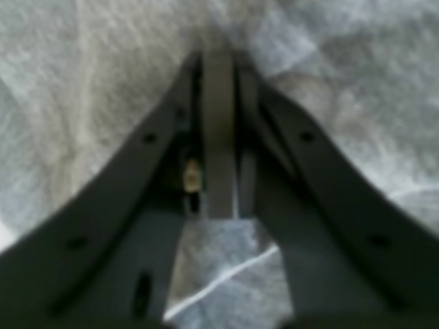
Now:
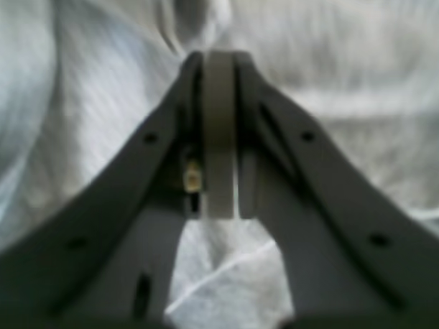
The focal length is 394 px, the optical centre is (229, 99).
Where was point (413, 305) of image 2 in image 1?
on the gripper
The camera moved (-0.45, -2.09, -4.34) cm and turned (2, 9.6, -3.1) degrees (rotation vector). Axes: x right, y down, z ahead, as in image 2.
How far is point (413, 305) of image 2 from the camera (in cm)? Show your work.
In image 1: it moves with the camera, so can't triangulate
Depth by eye ~ 4.7 cm
